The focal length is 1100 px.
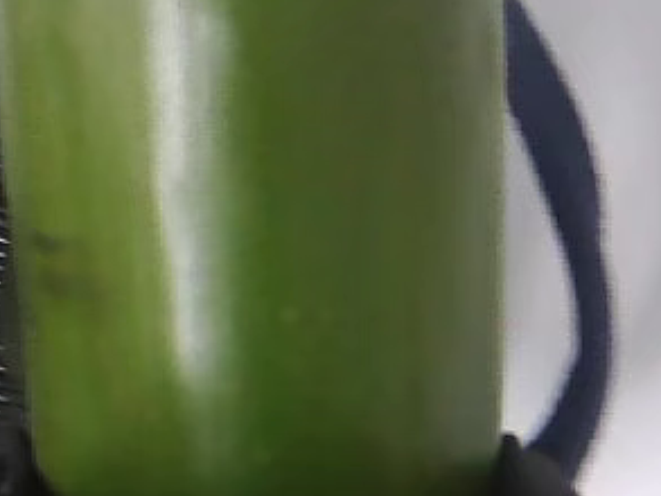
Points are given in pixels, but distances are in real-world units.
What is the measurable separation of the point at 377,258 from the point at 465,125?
15mm

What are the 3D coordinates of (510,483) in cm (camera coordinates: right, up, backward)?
(1.8, -2.3, -10.8)

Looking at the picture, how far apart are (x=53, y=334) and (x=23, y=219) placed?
11 mm

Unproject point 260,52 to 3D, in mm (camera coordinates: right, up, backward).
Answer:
(-6, 15, -88)

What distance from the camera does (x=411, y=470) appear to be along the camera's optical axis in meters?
0.101

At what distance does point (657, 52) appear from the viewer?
355 millimetres

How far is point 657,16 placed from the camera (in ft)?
1.174

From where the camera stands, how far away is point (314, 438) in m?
0.096

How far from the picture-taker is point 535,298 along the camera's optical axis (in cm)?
34.0

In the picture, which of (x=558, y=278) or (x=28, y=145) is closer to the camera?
(x=28, y=145)

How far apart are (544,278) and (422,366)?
0.813 feet

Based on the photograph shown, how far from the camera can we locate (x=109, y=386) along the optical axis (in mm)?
97

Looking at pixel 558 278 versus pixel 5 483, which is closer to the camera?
pixel 5 483

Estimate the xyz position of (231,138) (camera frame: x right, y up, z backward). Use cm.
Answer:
(-0.8, 0.9, -9.0)

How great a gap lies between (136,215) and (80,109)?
0.033ft

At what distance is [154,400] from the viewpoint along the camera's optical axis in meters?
0.095

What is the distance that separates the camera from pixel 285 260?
92 mm

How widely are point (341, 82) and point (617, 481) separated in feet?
0.872

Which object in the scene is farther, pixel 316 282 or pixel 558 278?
pixel 558 278

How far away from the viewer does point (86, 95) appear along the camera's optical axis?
0.302 ft
